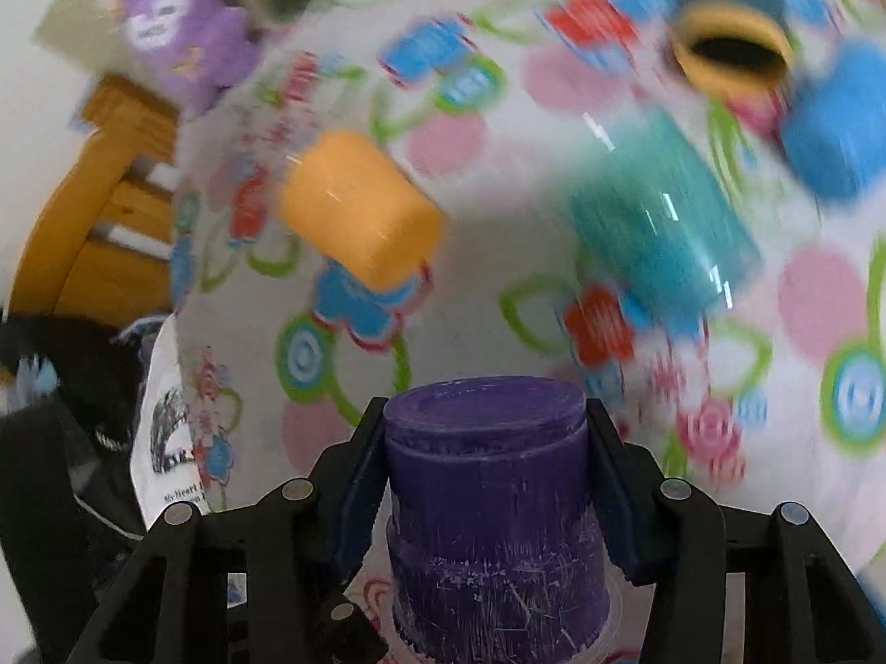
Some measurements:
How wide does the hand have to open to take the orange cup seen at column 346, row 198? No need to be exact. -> Approximately 6 cm.
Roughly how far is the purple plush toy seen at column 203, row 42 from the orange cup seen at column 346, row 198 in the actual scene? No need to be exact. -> It comes to 36 cm.
